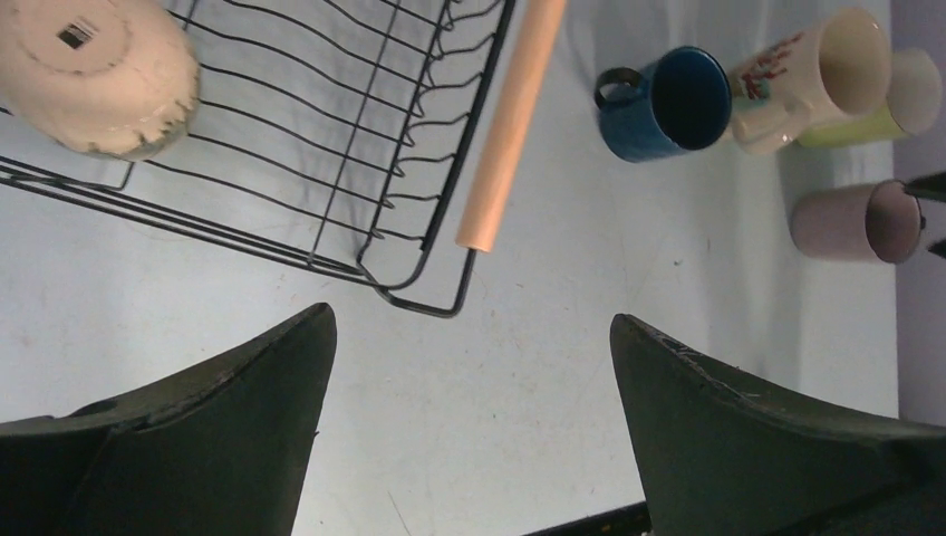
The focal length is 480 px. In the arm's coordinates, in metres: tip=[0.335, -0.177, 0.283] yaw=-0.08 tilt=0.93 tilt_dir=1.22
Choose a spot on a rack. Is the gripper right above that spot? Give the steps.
Rack: at (307, 179)
Where the gripper would land: (366, 293)
Offset right in the picture ≈ -0.047 m
Offset up in the picture ≈ 0.091 m
Picture right, in the arm's axes = (cos(yaw), sin(yaw)) = (cos(-0.08), sin(-0.08)) = (0.997, -0.080)
Picture up, in the arm's axes = (-sin(yaw), cos(yaw)) = (0.080, 0.997)
Move = offset right × picture right + offset up × picture up = -0.047 × (0.997, -0.080) + 0.091 × (0.080, 0.997) = (-0.040, 0.094) m
Target = tip + move = (0.335, -0.177) + (-0.040, 0.094) = (0.295, -0.083) m
Length of the move = √((-0.040)² + 0.094²) = 0.102 m
Lined up (within 0.02 m)? 0.102 ≥ 0.02, so no
